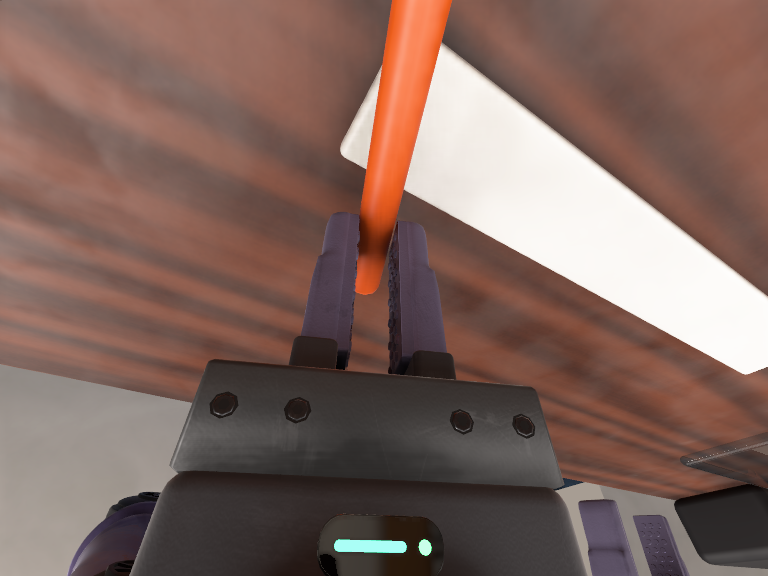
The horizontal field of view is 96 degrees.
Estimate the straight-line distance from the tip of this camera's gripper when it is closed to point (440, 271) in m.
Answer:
0.07

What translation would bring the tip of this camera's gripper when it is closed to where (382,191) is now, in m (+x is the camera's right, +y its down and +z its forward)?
(0.003, -0.010, -0.021)

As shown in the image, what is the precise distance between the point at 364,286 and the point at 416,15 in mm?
91

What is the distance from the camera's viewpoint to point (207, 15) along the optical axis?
0.11 metres

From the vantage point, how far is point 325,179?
0.497 feet

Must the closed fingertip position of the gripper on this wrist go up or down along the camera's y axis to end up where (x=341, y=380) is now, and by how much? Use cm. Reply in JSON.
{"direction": "down", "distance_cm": 3.8}

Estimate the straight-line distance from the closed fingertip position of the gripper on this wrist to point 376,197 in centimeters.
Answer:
2.1

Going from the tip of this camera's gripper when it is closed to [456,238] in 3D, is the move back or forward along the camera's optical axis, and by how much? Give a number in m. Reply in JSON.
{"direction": "forward", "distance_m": 0.048}

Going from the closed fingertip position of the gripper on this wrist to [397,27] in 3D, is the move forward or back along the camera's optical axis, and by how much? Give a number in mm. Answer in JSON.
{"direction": "back", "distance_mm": 52}

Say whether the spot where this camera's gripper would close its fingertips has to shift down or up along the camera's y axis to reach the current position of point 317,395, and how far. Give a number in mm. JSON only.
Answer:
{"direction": "down", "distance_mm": 40}

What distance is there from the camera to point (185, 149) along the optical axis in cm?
14.1

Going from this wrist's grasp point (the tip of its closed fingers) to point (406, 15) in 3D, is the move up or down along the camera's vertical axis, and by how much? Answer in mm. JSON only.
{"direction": "up", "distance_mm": 38}

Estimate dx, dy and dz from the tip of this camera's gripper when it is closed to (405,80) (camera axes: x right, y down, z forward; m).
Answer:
(0.008, -0.030, -0.045)

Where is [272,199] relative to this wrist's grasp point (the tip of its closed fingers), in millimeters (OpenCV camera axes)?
(-47, -20, 29)

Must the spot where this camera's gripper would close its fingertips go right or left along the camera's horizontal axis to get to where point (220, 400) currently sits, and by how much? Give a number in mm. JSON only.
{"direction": "left", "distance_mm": 26}

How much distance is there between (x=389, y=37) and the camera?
3.16 inches

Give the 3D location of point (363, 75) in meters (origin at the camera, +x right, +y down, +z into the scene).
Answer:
(-0.007, -0.075, 0.123)

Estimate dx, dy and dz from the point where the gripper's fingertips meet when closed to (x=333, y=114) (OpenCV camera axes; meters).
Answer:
(-0.016, -0.046, 0.003)
